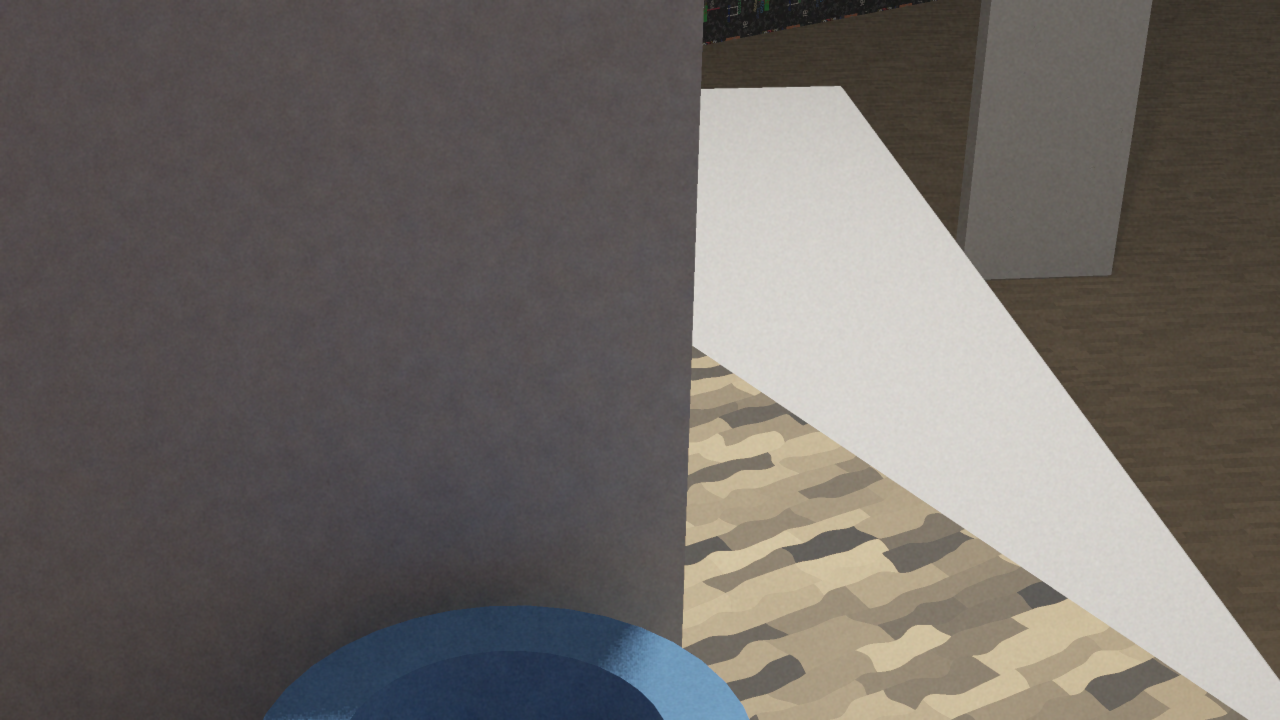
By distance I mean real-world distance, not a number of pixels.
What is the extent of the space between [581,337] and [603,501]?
0.158 feet

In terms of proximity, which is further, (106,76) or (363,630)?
(363,630)

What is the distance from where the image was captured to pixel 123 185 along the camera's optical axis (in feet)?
1.280

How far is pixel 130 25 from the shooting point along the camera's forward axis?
1.230 ft

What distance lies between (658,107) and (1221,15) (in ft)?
12.536

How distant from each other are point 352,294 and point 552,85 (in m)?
0.069

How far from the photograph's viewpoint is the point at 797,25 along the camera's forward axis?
12.393ft

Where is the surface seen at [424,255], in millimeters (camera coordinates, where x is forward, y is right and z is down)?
(413, -51, -25)

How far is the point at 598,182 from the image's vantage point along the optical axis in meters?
0.414

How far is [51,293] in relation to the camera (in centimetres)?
39.8

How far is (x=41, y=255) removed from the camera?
39.3 centimetres

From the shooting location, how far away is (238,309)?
0.409m

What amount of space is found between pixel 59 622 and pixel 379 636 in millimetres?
81

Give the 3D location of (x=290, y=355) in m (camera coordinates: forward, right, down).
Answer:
(0.417, -0.084, -0.001)

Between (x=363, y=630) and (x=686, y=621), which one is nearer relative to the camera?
(x=363, y=630)

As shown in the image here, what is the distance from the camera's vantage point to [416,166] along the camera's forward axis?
40.3 cm

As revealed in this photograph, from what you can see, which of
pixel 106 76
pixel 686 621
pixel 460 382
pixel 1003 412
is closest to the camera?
pixel 106 76

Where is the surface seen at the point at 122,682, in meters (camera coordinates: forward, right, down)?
(0.447, -0.133, 0.083)

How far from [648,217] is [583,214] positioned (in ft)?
0.053

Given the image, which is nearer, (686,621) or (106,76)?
(106,76)

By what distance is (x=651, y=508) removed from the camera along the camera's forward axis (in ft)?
1.501

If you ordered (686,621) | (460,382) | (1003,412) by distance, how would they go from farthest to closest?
(1003,412) → (686,621) → (460,382)

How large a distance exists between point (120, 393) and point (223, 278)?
0.038 m
